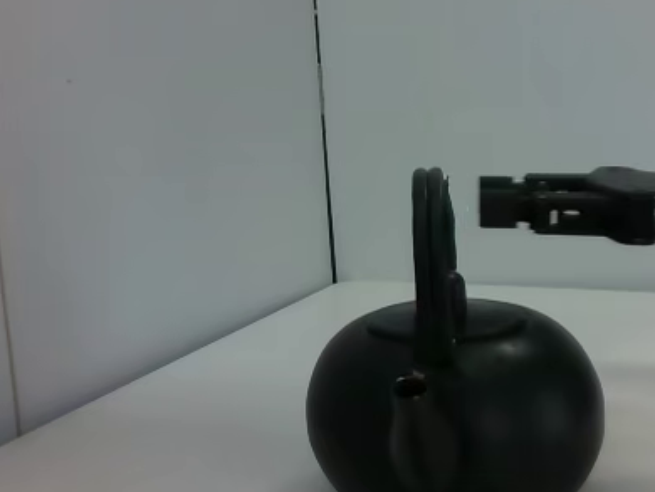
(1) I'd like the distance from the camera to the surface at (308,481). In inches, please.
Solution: About 20.5 inches.
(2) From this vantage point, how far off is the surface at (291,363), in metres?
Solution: The camera is 0.731 metres from the surface at (291,363).
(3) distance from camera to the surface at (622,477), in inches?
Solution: Maybe 19.7 inches.
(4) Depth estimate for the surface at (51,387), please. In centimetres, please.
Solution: Estimated at 65.4 centimetres.
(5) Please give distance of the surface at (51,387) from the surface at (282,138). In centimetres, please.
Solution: Approximately 32.9 centimetres.
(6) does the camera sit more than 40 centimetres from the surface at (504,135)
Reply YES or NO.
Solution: YES
